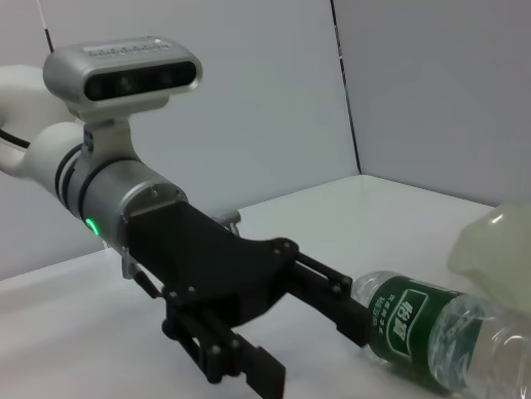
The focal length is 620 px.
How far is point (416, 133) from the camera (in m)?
0.811
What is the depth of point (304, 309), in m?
0.546
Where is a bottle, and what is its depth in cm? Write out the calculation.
Location: (473, 348)
Endpoints: (446, 388), (473, 295)
Apparent size = sqrt((473 - 446)**2 + (388 - 295)**2) = 97 px
True size ~ 5.8 cm
Distance = focal length * true size / apparent size = 620 * 5.8 / 97 = 37.1 cm
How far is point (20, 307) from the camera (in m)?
0.689
